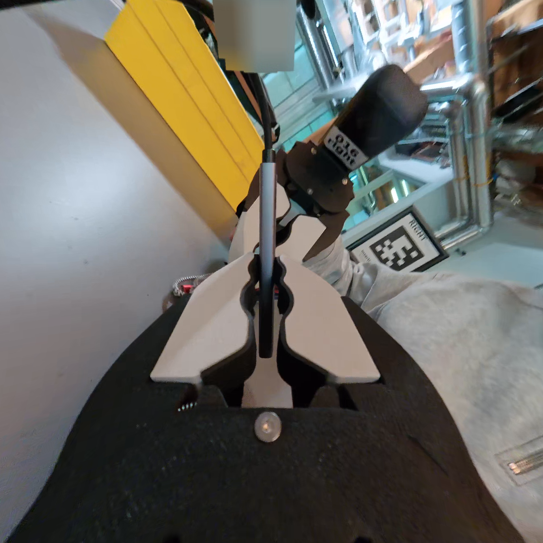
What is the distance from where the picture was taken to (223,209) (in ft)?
1.181

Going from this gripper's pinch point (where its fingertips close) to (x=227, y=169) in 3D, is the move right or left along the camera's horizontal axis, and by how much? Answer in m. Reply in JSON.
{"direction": "left", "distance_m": 0.068}

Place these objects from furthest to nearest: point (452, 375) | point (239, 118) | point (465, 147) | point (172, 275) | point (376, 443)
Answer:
1. point (465, 147)
2. point (239, 118)
3. point (452, 375)
4. point (172, 275)
5. point (376, 443)

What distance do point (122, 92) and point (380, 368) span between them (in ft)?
1.170

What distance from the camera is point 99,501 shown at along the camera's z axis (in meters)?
0.040

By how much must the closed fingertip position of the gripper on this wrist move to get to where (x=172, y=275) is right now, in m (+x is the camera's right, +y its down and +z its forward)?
(-0.073, 0.012, 0.027)

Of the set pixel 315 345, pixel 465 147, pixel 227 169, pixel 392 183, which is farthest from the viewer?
pixel 392 183

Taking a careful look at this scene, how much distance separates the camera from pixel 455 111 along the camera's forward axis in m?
2.190

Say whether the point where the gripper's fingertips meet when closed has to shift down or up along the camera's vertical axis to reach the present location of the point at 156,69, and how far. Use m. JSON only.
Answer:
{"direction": "up", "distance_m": 0.250}

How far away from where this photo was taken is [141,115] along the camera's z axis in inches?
10.49

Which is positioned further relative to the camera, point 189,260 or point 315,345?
point 189,260

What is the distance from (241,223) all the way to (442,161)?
3990 millimetres

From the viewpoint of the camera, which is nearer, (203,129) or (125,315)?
(125,315)

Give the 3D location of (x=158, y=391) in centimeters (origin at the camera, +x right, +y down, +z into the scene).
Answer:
(-3.0, 3.2, 6.1)

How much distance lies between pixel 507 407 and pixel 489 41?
3.248m

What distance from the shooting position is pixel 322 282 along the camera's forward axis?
0.335ft

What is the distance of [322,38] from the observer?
4.757 metres

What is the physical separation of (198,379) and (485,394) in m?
0.341

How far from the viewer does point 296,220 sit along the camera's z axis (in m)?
0.196

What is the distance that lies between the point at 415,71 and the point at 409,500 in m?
3.494

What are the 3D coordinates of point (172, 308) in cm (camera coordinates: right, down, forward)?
(-3.8, 1.4, 8.7)

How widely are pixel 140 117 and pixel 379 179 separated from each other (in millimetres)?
4368

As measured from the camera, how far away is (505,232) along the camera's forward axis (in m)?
2.740

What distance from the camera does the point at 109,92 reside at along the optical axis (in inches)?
8.94

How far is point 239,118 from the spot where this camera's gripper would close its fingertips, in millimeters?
276

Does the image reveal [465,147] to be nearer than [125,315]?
No

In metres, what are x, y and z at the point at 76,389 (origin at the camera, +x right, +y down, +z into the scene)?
(-0.075, 0.045, 0.087)
